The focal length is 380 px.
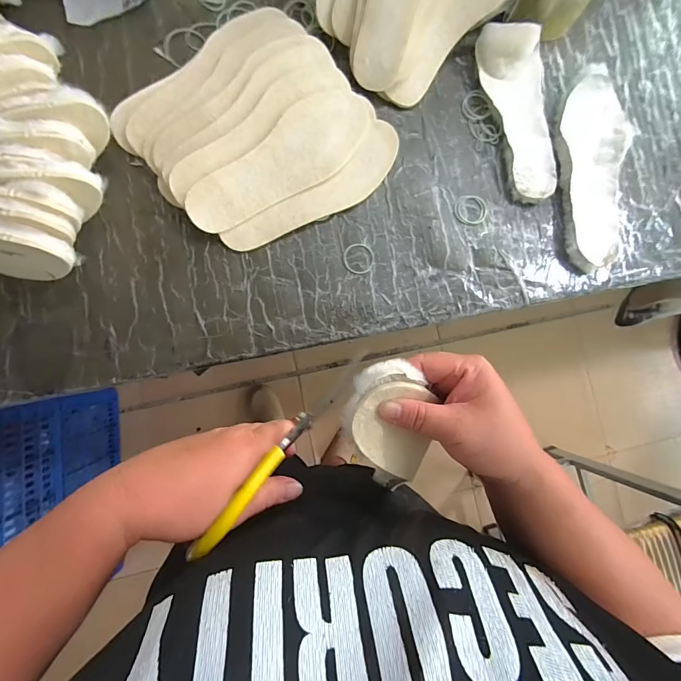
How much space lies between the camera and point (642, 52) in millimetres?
568

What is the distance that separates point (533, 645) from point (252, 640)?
142 millimetres

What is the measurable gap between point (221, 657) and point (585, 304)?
1494mm

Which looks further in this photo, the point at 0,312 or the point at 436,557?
the point at 0,312

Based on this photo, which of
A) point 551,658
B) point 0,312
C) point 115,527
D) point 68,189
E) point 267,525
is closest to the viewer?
point 551,658

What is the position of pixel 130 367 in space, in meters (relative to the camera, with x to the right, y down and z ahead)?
(-0.264, 0.034, 0.473)

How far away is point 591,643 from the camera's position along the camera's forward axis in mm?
209

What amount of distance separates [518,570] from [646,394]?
5.282 feet

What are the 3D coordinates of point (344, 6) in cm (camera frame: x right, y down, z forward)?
(0.6, -43.6, 49.3)

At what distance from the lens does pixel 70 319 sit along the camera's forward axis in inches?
18.80

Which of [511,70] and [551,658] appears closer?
[551,658]

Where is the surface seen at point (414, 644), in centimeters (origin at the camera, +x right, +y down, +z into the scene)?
(3.6, 14.8, 18.4)

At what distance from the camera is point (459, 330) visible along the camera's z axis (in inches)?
51.49

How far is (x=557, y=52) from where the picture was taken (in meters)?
0.565

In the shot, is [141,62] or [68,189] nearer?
[68,189]

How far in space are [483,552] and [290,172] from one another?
464 mm

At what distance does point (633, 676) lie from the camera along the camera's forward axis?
0.199 m

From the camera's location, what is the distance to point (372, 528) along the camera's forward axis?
0.832 ft

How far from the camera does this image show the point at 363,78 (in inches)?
20.23

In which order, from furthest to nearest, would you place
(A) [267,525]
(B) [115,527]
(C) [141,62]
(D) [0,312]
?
(C) [141,62]
(D) [0,312]
(A) [267,525]
(B) [115,527]

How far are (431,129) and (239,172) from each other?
0.921 ft

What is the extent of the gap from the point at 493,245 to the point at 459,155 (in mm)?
138

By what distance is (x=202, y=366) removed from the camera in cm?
48.7
